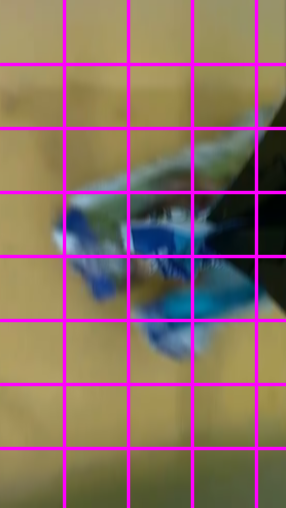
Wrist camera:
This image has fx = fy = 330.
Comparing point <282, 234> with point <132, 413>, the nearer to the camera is point <282, 234>.
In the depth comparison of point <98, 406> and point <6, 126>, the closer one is point <6, 126>.
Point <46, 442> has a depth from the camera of 14.9 cm.
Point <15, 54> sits 13.1 cm from the camera.
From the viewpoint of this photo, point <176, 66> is 14.4 cm away.
